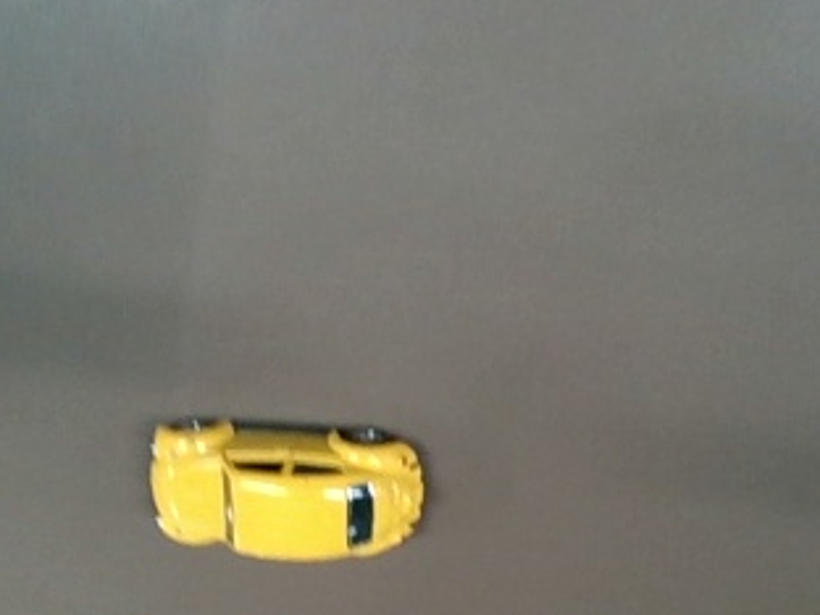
Input: What's the minimum gripper opening that fits around the yellow beetle car? Measure in cm.
Output: 5.2 centimeters
Input: What is the true length of the yellow beetle car, not its size in pixels? Measure in cm.
Output: 10.7 centimeters
Input: How far back from the lens is the yellow beetle car? Measure in cm.
Output: 37.6 centimeters
